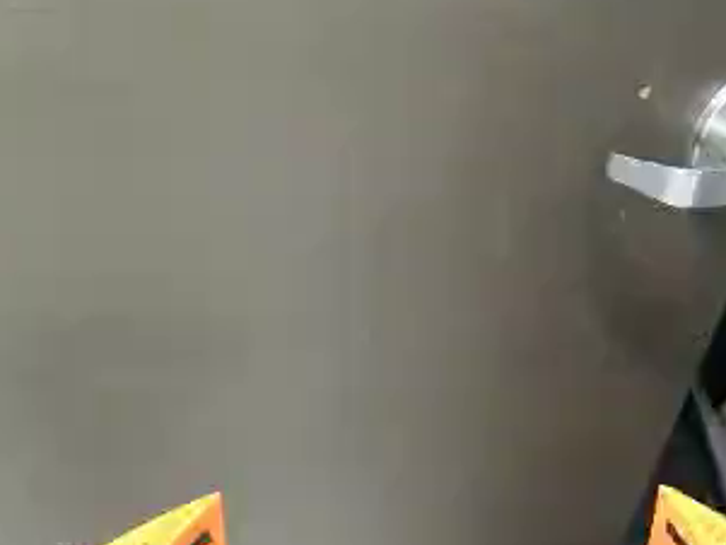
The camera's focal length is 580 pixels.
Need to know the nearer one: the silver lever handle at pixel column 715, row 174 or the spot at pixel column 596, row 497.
The silver lever handle at pixel column 715, row 174

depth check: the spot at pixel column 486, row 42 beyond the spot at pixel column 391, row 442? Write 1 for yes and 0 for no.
0

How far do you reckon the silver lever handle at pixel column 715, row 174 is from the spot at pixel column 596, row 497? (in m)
0.391m

